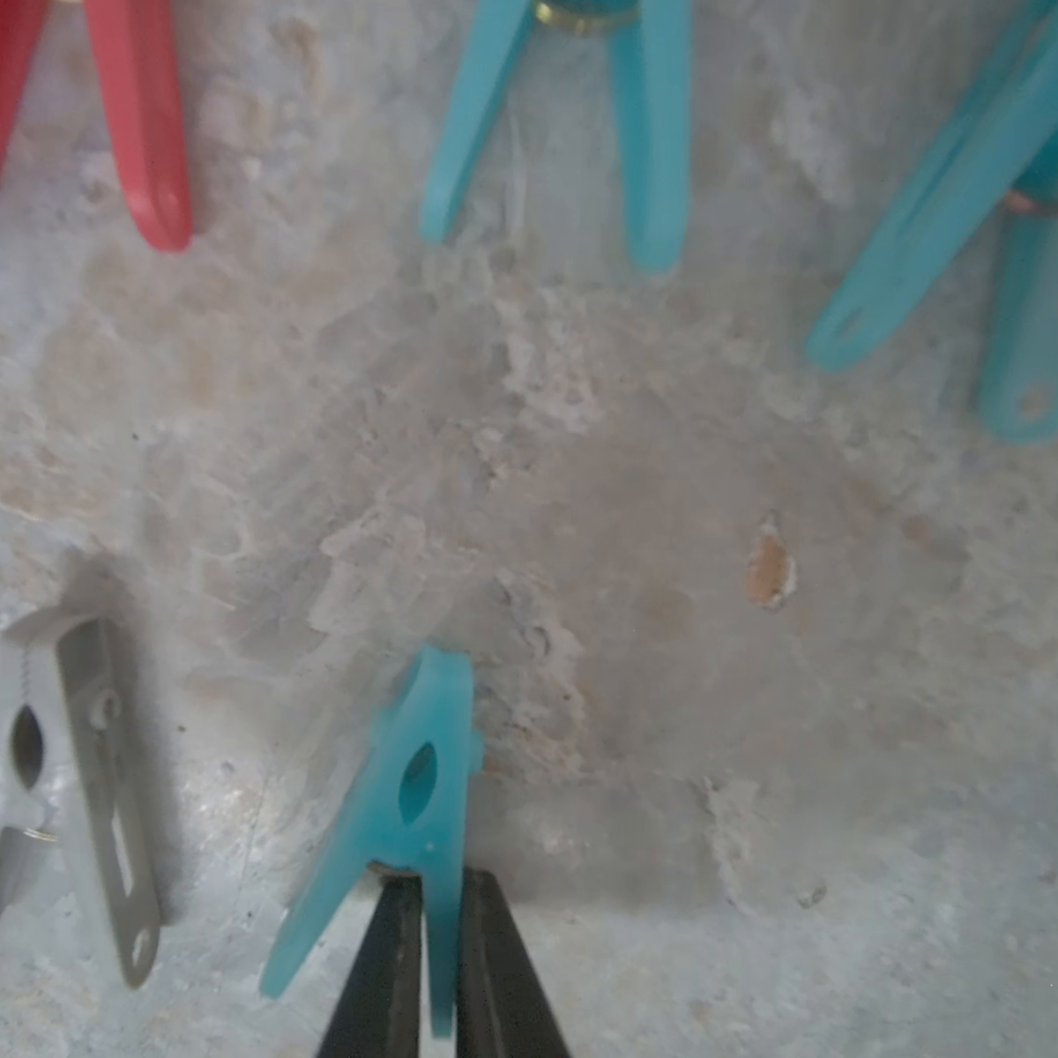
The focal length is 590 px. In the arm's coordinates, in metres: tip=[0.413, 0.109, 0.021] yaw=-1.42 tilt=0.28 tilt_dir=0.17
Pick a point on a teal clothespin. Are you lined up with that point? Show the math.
Teal clothespin: at (1054, 141)
Where the gripper would land: (445, 872)
Offset right in the picture ≈ 0.067 m
Offset up in the picture ≈ 0.098 m
Picture right, in the arm's axes = (cos(yaw), sin(yaw)) = (cos(-1.42), sin(-1.42)) = (0.150, -0.989)
Picture up, in the arm's axes = (-sin(yaw), cos(yaw)) = (0.989, 0.150)
Move = offset right × picture right + offset up × picture up = 0.067 × (0.150, -0.989) + 0.098 × (0.989, 0.150) = (0.107, -0.052) m
Target = tip + move = (0.413, 0.109) + (0.107, -0.052) = (0.520, 0.057) m
Distance to move = √(0.107² + (-0.052)²) = 0.119 m
Lined up (within 0.02 m)? 0.119 ≥ 0.02, so no
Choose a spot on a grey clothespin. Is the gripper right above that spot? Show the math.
Grey clothespin: at (48, 765)
Where the gripper would land: (445, 872)
Offset right in the picture ≈ -0.055 m
Offset up in the picture ≈ 0.025 m
Picture right, in the arm's axes = (cos(yaw), sin(yaw)) = (cos(-1.42), sin(-1.42)) = (0.150, -0.989)
Picture up, in the arm's axes = (-sin(yaw), cos(yaw)) = (0.989, 0.150)
Move = offset right × picture right + offset up × picture up = -0.055 × (0.150, -0.989) + 0.025 × (0.989, 0.150) = (0.016, 0.058) m
Target = tip + move = (0.413, 0.109) + (0.016, 0.058) = (0.429, 0.167) m
Distance to move = √(0.016² + 0.058²) = 0.060 m
Lined up (within 0.02 m)? 0.060 ≥ 0.02, so no
